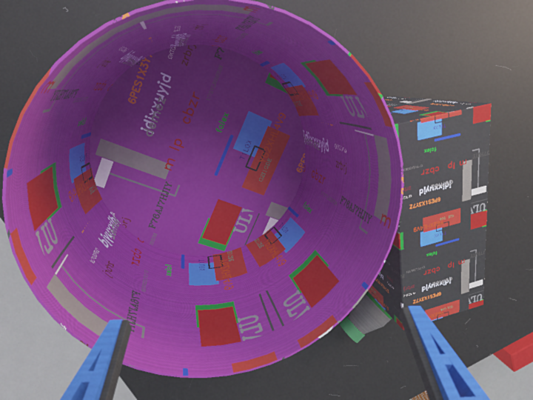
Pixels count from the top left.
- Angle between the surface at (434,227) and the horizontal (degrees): 0
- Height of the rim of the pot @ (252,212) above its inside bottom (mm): 167
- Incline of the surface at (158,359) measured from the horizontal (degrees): 90
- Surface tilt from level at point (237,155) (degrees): 0
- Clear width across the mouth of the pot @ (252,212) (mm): 222
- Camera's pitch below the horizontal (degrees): 68
